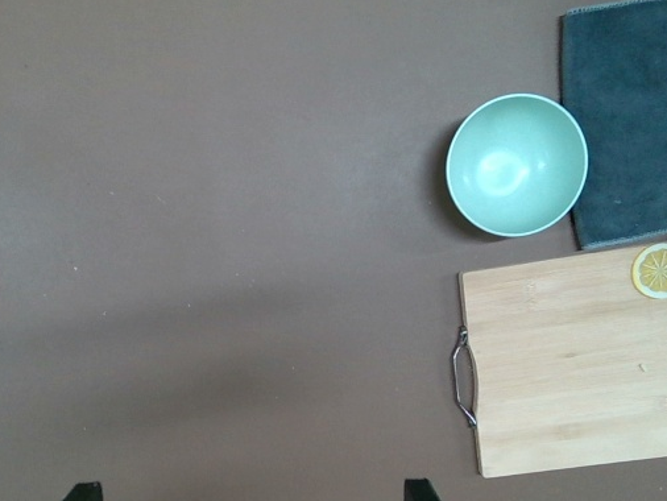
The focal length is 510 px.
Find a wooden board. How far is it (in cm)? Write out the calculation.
Position in the image: (589, 363)
Opposite edges: (580, 254), (604, 461)
Apparent span = √((604 − 580)² + (461 − 254)²) = 208 px
True span ≈ 23.3 cm
Depth = focal length × true span ÷ apparent span = 510 × 23.3 ÷ 208 = 57.1 cm
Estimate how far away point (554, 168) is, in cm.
50.6
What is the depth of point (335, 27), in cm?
52.0
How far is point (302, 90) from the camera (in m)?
0.531
